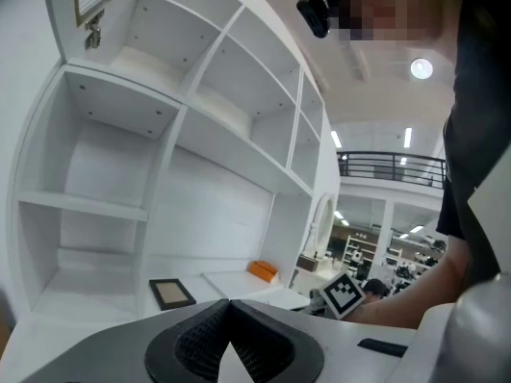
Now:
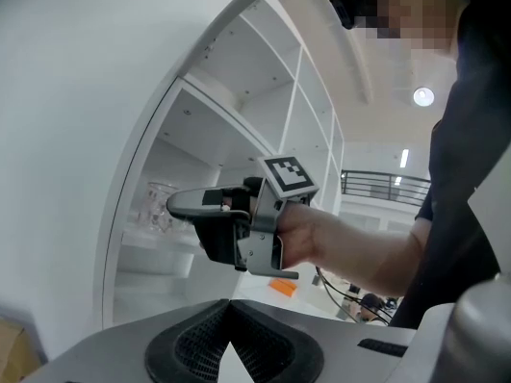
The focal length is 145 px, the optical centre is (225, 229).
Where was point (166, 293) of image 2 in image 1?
[113, 272]
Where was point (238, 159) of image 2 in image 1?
[153, 118]
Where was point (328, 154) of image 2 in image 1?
[296, 111]
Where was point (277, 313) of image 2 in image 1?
on the gripper
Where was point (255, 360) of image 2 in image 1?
on the gripper
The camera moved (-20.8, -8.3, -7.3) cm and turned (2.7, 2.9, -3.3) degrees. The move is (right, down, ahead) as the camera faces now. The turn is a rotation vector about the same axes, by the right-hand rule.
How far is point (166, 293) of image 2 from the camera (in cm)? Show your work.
In image 1: (113, 272)
Lens distortion: too large to triangulate
Estimated depth ≈ 46.2 cm
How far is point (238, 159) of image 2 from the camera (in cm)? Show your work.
In image 1: (153, 118)
Lens distortion: too large to triangulate
Estimated depth ≈ 35.9 cm
